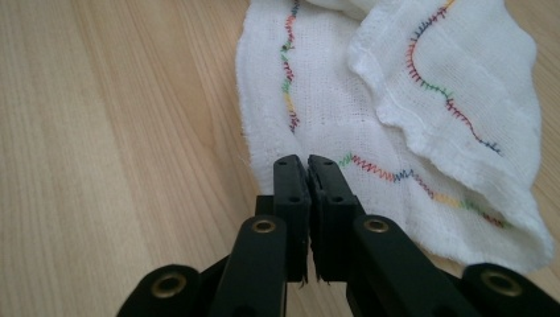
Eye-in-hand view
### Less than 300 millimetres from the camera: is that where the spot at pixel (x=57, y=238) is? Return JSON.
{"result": true}

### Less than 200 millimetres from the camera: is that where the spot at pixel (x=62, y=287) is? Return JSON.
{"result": true}

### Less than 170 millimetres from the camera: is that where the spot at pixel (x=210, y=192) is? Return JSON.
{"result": true}

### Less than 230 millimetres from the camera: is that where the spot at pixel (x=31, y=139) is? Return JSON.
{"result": true}

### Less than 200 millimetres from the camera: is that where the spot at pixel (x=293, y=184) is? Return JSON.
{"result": true}

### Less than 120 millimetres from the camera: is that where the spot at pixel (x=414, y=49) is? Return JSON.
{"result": false}

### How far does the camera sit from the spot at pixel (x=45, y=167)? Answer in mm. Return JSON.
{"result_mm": 122}

